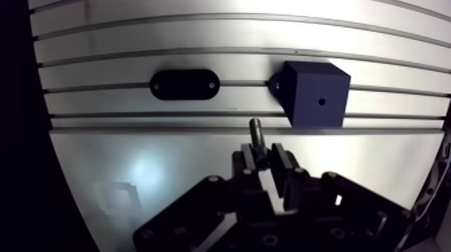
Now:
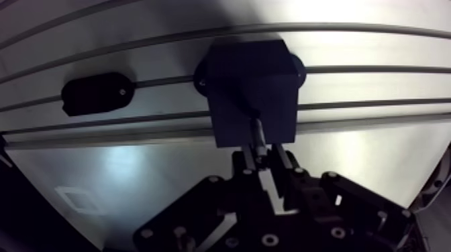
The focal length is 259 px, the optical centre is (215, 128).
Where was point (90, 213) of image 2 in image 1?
[119, 215]
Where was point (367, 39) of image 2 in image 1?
[380, 68]
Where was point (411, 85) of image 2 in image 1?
[407, 104]
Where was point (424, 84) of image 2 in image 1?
[416, 103]
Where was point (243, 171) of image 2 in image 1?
on the gripper
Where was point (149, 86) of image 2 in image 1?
[231, 86]
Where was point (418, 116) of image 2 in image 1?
[412, 129]
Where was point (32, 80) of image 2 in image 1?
[119, 63]
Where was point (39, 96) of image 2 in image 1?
[119, 81]
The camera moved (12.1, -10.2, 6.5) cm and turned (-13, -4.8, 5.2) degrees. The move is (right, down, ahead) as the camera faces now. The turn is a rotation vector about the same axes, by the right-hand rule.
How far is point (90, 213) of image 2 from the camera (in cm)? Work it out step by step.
Match in image 1: (119, 215)
Lens distortion: too large to triangulate
Depth ≈ 49.0 cm
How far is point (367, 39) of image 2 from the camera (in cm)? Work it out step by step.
Match in image 1: (380, 68)
Lens distortion: too large to triangulate
Depth ≈ 22.7 cm
